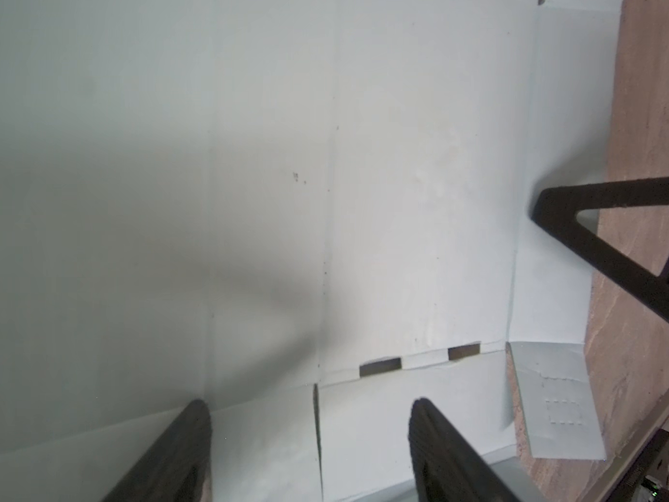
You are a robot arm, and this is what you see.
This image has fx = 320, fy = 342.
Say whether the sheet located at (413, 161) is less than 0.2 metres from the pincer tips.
yes

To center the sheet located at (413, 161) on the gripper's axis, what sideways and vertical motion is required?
right by 0.041 metres; up by 0.054 metres

